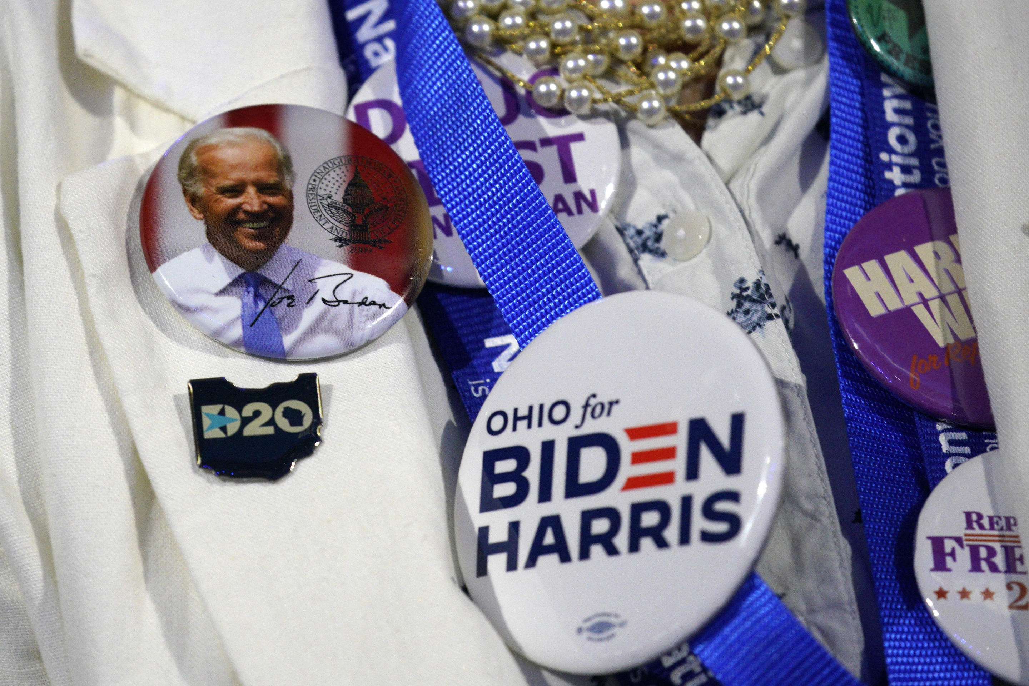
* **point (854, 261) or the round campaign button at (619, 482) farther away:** point (854, 261)
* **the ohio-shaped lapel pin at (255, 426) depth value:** 23.0cm
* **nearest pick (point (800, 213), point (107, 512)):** point (107, 512)
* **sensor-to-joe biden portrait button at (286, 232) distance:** 23.7cm
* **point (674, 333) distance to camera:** 21.9cm
